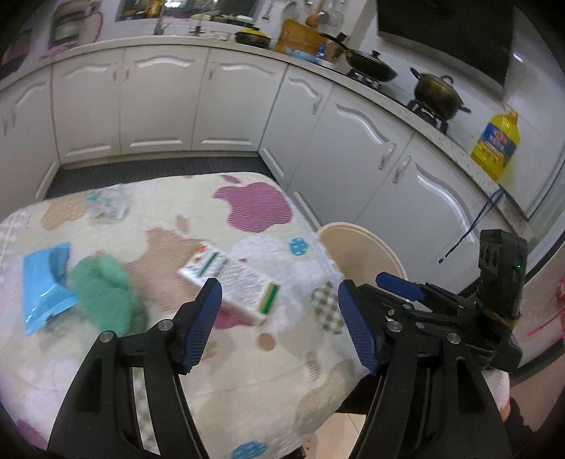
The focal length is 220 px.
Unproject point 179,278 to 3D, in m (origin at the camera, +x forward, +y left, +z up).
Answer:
(0.231, 0.116, -0.055)

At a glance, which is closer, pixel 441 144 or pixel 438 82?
pixel 441 144

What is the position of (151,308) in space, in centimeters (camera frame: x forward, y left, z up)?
(19.4, 13.7, -8.3)

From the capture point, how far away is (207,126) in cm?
115.2

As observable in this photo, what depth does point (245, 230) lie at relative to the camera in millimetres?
315

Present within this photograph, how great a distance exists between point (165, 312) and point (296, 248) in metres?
0.201

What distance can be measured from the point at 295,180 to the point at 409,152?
2.151ft

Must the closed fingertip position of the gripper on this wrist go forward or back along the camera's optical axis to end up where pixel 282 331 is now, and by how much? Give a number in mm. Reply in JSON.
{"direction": "forward", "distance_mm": 98}

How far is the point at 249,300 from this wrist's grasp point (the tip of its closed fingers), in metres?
0.096

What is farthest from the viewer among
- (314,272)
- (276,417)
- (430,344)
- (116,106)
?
(116,106)

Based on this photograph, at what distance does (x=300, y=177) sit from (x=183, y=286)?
0.946m

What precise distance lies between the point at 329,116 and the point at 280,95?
19.26 inches

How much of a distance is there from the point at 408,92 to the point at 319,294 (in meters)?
1.351

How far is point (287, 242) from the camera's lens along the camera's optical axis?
1.066ft

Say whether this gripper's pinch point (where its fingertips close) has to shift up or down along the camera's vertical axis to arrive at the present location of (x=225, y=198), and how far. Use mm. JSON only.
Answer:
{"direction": "up", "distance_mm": 88}

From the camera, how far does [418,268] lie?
0.588 metres

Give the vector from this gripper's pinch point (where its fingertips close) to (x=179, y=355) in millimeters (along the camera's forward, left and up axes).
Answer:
(-67, 36, -10)

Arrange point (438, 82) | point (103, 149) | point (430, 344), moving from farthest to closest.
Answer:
point (103, 149) > point (438, 82) > point (430, 344)

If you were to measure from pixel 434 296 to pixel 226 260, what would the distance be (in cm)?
23.3

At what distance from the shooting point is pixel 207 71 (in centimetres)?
87.9

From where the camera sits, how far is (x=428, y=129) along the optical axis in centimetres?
46.8

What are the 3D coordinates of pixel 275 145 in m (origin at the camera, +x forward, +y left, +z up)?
(1.256, 0.023, 0.519)

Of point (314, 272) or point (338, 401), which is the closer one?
point (338, 401)

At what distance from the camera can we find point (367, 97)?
62.8cm

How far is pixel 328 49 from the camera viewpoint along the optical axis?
106.6 centimetres

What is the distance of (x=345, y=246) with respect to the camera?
56.5cm
